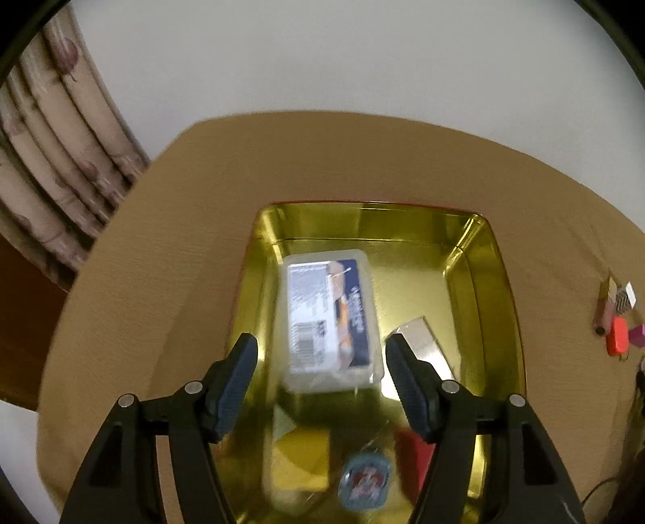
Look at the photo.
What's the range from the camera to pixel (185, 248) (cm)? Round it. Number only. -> 24
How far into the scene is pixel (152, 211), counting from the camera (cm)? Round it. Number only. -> 28
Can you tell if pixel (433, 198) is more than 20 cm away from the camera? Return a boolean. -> True
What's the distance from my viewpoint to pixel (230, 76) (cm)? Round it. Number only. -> 34
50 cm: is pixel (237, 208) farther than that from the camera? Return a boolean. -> False
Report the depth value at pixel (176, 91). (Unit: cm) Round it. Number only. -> 36
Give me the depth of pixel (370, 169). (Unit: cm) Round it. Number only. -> 27
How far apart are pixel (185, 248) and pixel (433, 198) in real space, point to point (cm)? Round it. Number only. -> 27
